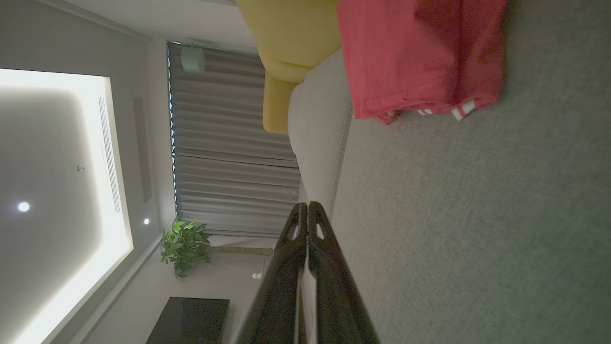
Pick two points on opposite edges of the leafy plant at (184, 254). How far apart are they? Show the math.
True size ≈ 77.1 cm
Opposite edges: (184, 221), (185, 276)
Apparent size = √((185 - 184)² + (276 - 221)²) = 55 px
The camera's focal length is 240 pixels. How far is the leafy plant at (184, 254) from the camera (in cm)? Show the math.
Depth = focal length · true size / apparent size = 240 · 77.1 / 55 = 336.4 cm
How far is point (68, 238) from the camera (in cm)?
223.1
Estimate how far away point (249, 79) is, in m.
3.277
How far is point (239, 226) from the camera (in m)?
4.112
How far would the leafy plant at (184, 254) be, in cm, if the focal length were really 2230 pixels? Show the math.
Depth = focal length · true size / apparent size = 2230 · 77.1 / 55 = 3126.1 cm
